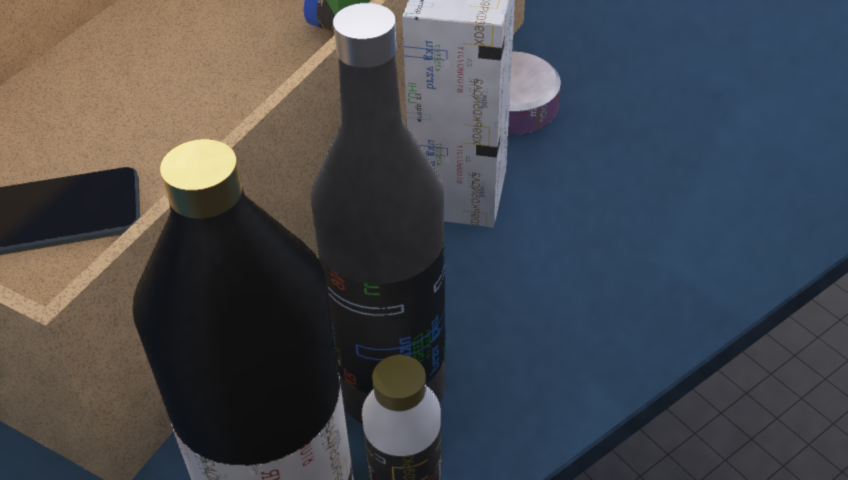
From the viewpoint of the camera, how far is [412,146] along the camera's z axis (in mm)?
537

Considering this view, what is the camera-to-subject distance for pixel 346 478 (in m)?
0.554

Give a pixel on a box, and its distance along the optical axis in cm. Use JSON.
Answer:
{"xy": [461, 98], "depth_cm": 71.7}

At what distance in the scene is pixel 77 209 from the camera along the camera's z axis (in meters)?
0.815

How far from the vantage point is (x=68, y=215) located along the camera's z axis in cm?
81.0

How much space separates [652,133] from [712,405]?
732mm

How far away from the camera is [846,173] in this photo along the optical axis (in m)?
0.842

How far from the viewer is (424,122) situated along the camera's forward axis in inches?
29.14

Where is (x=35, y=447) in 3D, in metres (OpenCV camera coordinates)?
(-0.262, 0.140, 0.672)

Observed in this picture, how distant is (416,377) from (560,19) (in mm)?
554

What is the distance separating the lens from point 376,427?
0.576m

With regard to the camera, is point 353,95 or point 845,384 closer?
point 353,95

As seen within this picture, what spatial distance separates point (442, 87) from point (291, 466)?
32.2 centimetres

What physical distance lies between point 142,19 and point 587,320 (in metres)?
0.571

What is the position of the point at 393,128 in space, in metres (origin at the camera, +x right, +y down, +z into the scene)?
(-0.016, -0.058, 0.520)

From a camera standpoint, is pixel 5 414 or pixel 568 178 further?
pixel 568 178

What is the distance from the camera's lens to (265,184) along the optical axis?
67.3 cm
